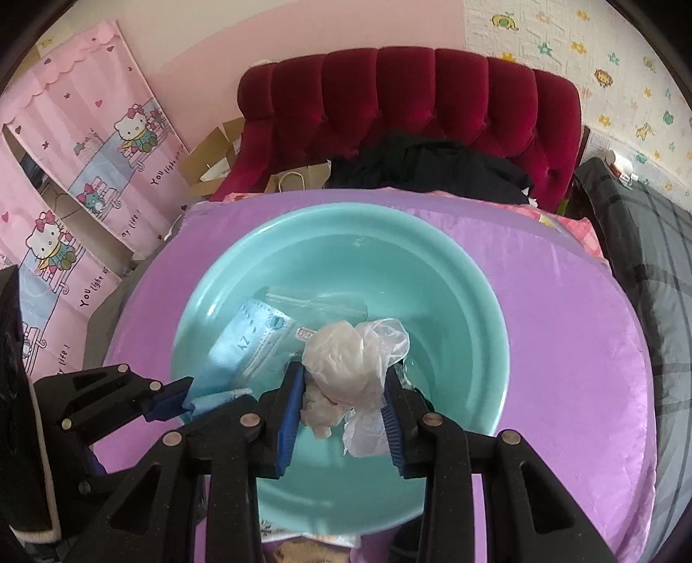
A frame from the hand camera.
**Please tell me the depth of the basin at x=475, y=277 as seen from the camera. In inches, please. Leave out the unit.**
7.2

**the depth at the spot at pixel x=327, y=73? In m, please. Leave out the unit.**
0.635

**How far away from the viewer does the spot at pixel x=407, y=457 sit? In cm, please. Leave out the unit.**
6.6

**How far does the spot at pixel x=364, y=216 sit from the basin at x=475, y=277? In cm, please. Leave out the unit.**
11.2

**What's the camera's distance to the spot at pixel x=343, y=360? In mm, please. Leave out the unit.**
114

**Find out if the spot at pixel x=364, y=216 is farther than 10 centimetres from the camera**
yep

